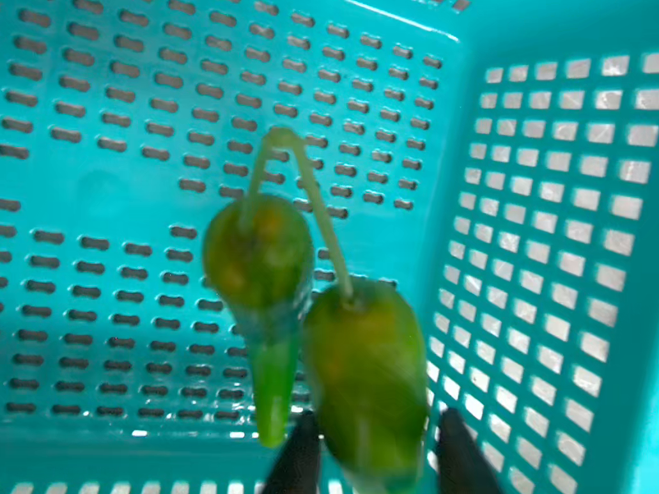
**How far does point (421,424) lie from the point of view of this shot?**
10 centimeters

**what's the real distance point (266,473) to point (241,166)**
13 centimeters

**Give me the range from the camera to point (155,408).**
20 centimeters

